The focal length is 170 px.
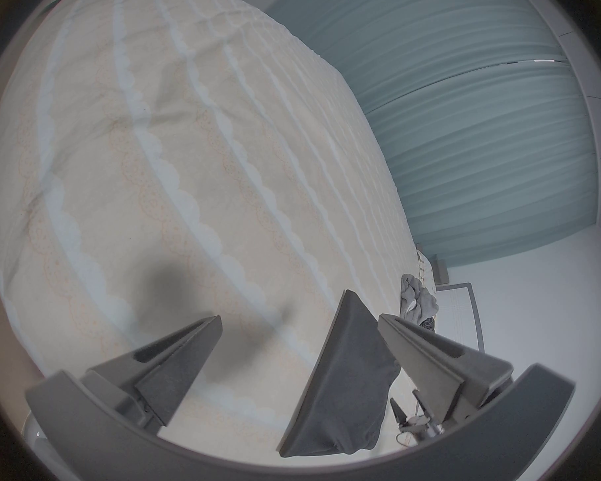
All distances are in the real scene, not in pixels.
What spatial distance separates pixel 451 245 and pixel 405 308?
1451 mm

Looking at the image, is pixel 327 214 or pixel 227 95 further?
pixel 327 214

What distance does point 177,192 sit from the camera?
105 mm

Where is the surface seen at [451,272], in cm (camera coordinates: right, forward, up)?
(155.0, 139.6, -34.0)

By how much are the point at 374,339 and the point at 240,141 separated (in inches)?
13.67

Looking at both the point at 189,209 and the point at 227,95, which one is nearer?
the point at 189,209

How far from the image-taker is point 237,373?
108 mm

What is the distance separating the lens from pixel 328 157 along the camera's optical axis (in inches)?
11.83

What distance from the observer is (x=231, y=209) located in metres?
0.14

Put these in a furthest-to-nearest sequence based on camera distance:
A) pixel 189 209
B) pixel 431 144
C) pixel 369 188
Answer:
pixel 431 144 → pixel 369 188 → pixel 189 209

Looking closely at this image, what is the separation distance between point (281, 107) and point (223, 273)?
25.1 centimetres

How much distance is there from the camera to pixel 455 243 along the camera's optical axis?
1.33m

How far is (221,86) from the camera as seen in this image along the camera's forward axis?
0.470 ft

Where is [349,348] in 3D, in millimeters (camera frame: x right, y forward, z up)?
(65, 204, -146)

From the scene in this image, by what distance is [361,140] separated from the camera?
59.4 centimetres

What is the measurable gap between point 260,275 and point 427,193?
5.370ft

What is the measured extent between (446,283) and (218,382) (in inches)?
76.11

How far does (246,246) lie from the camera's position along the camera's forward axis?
0.466ft

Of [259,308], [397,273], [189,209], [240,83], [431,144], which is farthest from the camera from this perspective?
[431,144]

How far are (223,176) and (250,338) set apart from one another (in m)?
0.14

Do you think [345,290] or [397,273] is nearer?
[345,290]

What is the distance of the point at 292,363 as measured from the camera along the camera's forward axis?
0.489 feet

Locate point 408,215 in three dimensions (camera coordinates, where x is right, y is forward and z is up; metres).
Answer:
(1.008, 1.432, 0.234)
